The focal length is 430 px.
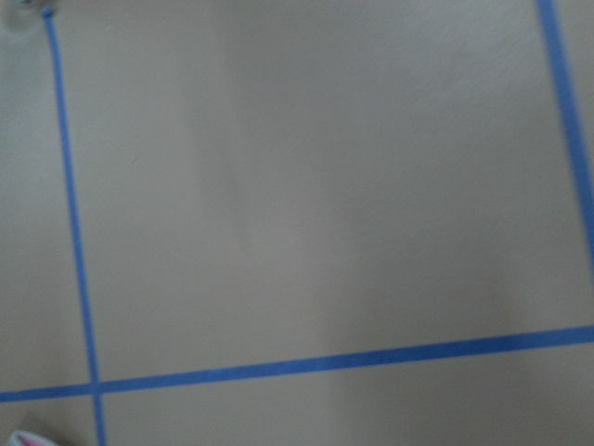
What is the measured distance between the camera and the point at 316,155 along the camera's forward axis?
320 millimetres

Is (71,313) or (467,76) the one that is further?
(71,313)

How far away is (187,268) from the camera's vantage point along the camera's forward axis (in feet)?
1.158

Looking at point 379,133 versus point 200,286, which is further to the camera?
point 200,286

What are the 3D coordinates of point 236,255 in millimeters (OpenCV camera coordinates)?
(-48, 27, 339)

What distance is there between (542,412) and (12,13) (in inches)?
22.63

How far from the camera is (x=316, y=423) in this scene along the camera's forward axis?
0.312 meters

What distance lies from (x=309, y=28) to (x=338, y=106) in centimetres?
6.6

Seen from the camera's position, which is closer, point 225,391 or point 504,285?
point 504,285

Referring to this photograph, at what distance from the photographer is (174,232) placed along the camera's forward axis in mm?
358

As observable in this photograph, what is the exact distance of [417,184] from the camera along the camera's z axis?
0.969 feet

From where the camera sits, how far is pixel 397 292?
29.7 centimetres

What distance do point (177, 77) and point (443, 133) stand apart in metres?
0.221

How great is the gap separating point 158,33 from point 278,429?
34.0 cm

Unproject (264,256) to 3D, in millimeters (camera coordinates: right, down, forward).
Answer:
(-26, 27, 331)

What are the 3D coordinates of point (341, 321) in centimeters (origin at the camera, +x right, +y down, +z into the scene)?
(3.2, 7.3, 30.9)

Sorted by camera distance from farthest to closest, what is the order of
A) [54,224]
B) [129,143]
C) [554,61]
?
[54,224], [129,143], [554,61]

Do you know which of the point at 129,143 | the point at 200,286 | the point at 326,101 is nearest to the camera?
the point at 326,101

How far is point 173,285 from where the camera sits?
14.04 inches

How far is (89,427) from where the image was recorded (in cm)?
37.9

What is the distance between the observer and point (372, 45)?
308mm

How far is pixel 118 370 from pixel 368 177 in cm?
27.0

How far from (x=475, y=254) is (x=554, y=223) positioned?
5.0 centimetres
